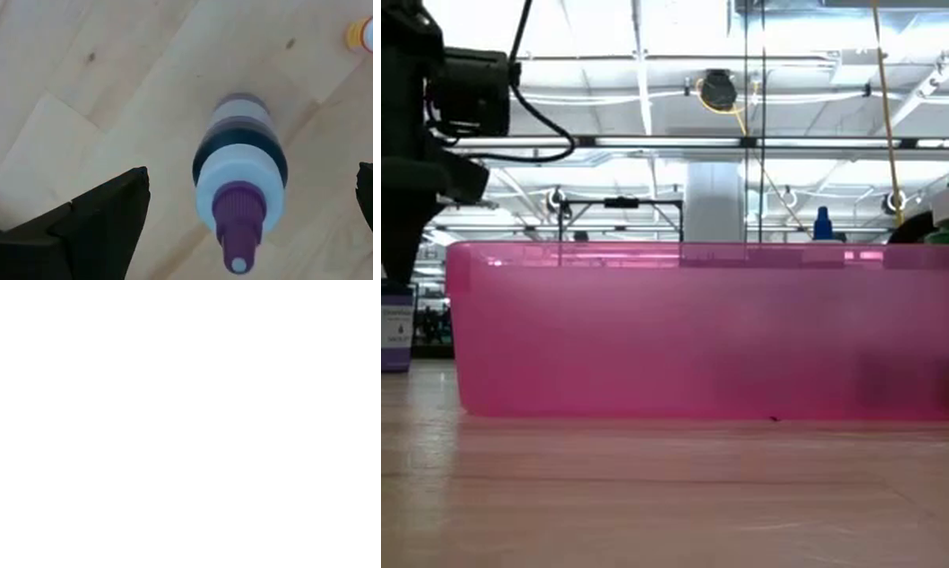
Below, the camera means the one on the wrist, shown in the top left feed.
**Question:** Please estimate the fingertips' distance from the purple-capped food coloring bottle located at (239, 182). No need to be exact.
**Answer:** 32 millimeters

